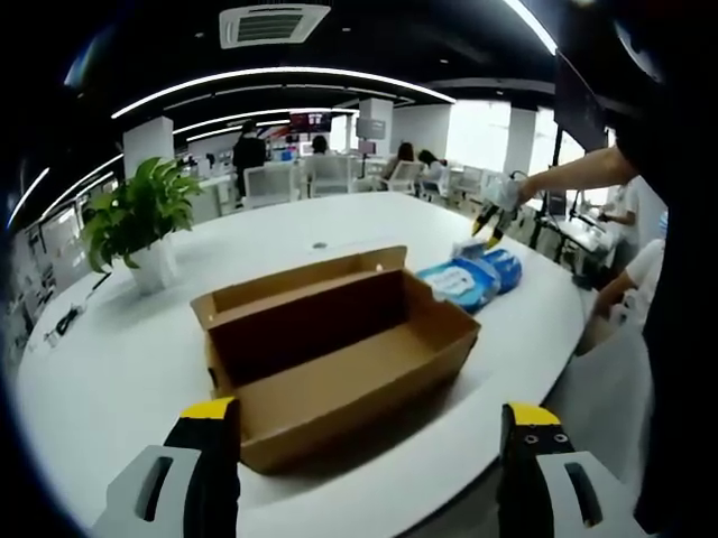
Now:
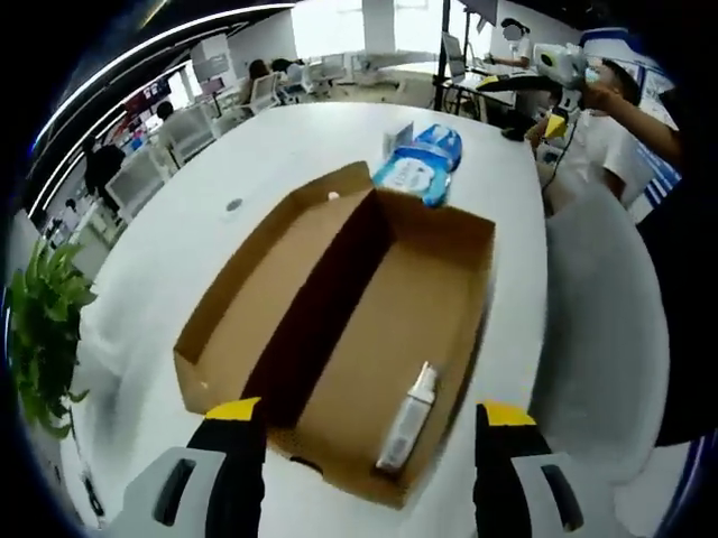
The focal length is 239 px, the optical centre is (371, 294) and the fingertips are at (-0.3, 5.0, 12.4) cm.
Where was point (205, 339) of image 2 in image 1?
[235, 305]
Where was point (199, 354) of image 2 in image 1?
[224, 309]
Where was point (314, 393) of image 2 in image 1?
[269, 377]
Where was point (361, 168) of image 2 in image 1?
[402, 252]
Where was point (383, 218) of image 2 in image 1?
[402, 296]
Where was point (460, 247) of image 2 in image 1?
[441, 334]
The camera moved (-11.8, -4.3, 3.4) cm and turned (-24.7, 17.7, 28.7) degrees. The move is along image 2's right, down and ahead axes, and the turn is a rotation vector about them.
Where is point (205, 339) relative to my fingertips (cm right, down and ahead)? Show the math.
Same point in image 1: (235, 305)
Lens distortion: too large to triangulate
Estimated depth ≈ 26.0 cm
Right of the camera ≈ -22.1 cm
Down from the camera ≈ 6.0 cm
From the fingertips = (right, down, depth) - fingertips = (-22.1, 6.0, 26.0) - (-0.3, 5.0, 12.4) = (-21.8, 1.0, 13.6) cm
Between the fingers? no
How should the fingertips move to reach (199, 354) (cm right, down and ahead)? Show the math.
Same point in image 1: (224, 309)
Lens distortion: too large to triangulate
Estimated depth ≈ 25.1 cm
Right of the camera ≈ -23.0 cm
Down from the camera ≈ 8.1 cm
From the fingertips = (right, down, depth) - fingertips = (-23.0, 8.1, 25.1) - (-0.3, 5.0, 12.4) = (-22.7, 3.1, 12.7) cm
Between the fingers? no
